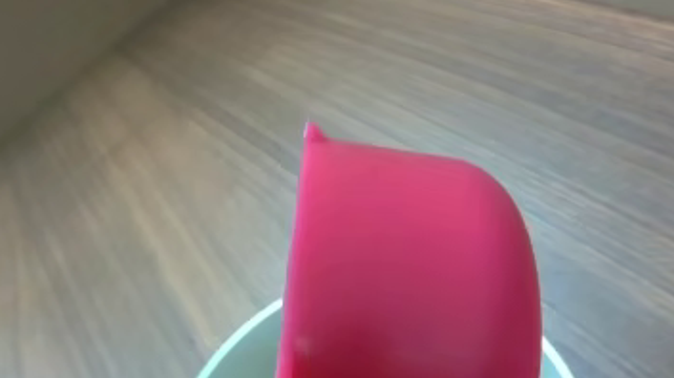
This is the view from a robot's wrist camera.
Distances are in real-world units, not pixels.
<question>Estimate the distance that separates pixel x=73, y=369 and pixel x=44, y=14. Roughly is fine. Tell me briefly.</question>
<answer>Straight line: 0.53 meters.</answer>
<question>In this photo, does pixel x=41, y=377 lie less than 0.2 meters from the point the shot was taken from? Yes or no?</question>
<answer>No.</answer>
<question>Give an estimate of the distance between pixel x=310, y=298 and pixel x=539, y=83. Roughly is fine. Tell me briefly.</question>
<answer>Best guess: 0.38 meters.</answer>
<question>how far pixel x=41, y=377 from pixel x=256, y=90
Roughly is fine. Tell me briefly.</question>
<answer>0.33 meters</answer>
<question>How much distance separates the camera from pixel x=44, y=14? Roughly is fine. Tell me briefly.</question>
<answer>0.79 meters or so.</answer>
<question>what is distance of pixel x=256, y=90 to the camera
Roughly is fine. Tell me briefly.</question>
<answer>I'd say 0.61 meters.</answer>
